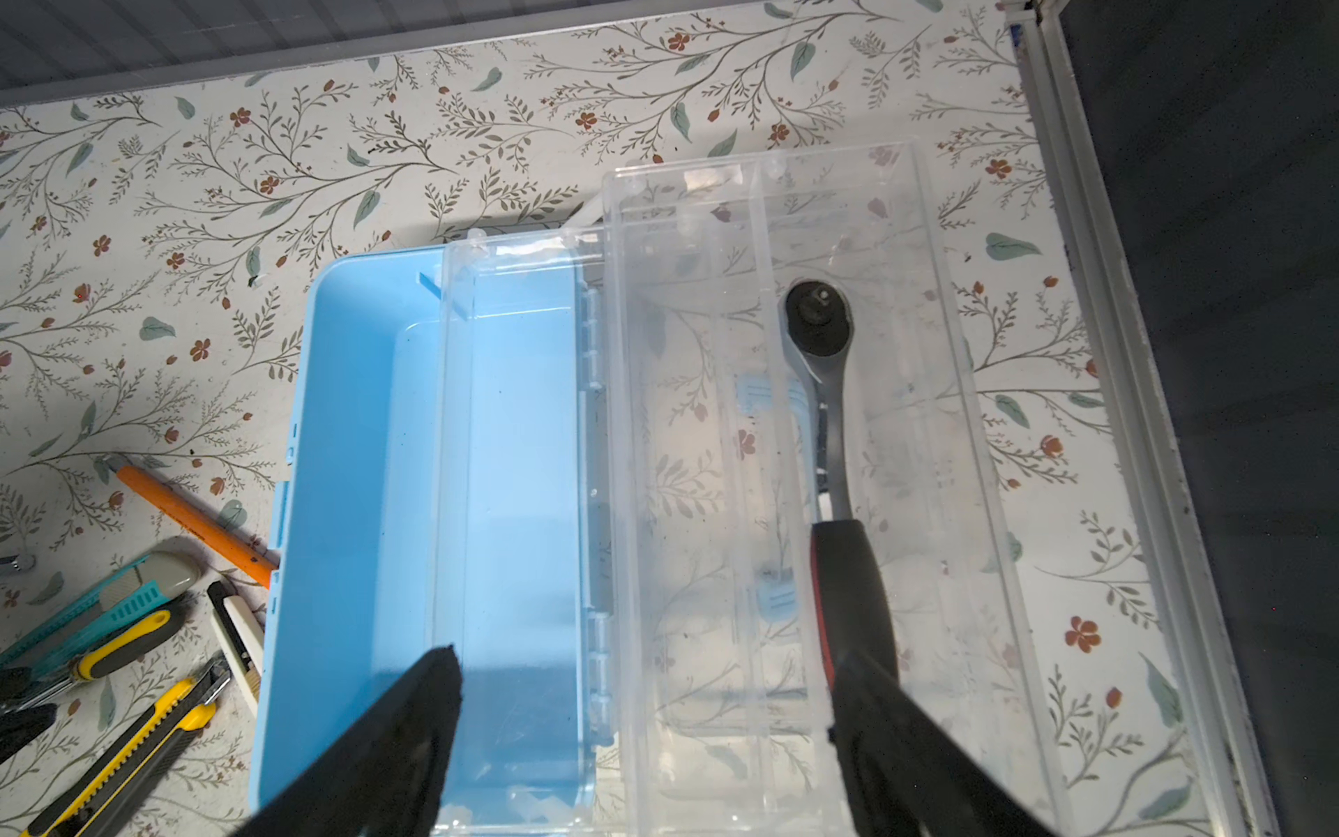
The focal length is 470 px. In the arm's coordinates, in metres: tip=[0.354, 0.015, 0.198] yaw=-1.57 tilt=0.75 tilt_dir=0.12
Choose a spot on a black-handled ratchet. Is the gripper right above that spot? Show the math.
Black-handled ratchet: at (834, 434)
Going straight down, the gripper lands at: (674, 596)
Gap right in the image: about 0.062 m
Gap up in the image: about 0.060 m
Image right, in the arm's axes = (cos(yaw), sin(yaw)) = (cos(-1.57), sin(-1.57)) = (0.001, -1.000)
Image up, in the arm's axes = (-sin(yaw), cos(yaw)) = (1.000, 0.001)
Move = gap right * image right + gap up * image up = 0.062 * (0.001, -1.000) + 0.060 * (1.000, 0.001) = (0.060, -0.062) m
New position = tip + move = (0.354, 0.015) + (0.060, -0.062) = (0.414, -0.047) m
Distance to move = sqrt(0.060^2 + (-0.062)^2) = 0.086 m
Lined up (within 0.02 m)? 0.086 >= 0.02, so no
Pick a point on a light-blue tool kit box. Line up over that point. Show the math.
Light-blue tool kit box: at (363, 434)
Going straight down, the gripper lands at: (674, 596)
Gap right in the image: about -0.187 m
Gap up in the image: about 0.088 m
Image right, in the arm's axes = (cos(yaw), sin(yaw)) = (cos(-1.57), sin(-1.57)) = (0.001, -1.000)
Image up, in the arm's axes = (-sin(yaw), cos(yaw)) = (1.000, 0.001)
Move = gap right * image right + gap up * image up = -0.187 * (0.001, -1.000) + 0.088 * (1.000, 0.001) = (0.088, 0.187) m
New position = tip + move = (0.354, 0.015) + (0.088, 0.187) = (0.442, 0.202) m
Distance to move = sqrt(0.088^2 + 0.187^2) = 0.207 m
Lined up to begin with (within 0.02 m)? 0.207 >= 0.02, so no
